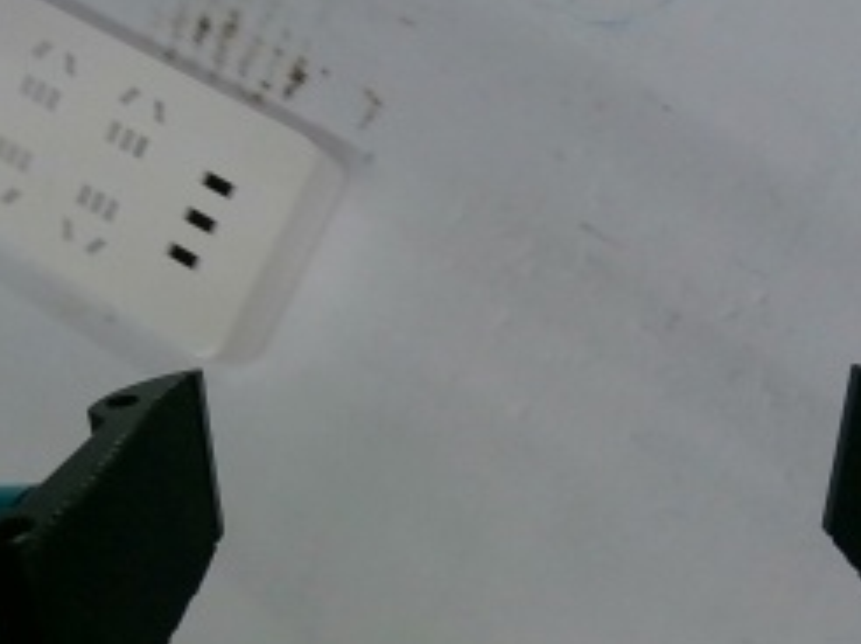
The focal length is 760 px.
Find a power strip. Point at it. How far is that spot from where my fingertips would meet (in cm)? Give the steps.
Where the fingertips would meet: pixel (507, 453), depth ≈ 11.2 cm
Power strip: pixel (141, 183), depth ≈ 27.2 cm
Forward = object depth − fingertip depth = 27.2 − 11.2 = 16.0 cm
Right of the fingertips ≈ -11.8 cm
Down from the fingertips ≈ -8.7 cm
Distance = √(forward² + right² + down²) = √(16.0² + (-11.8)² + (-8.7)²) = 21.7 cm
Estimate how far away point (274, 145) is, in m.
0.261
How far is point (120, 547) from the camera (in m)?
0.078
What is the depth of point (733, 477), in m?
0.259
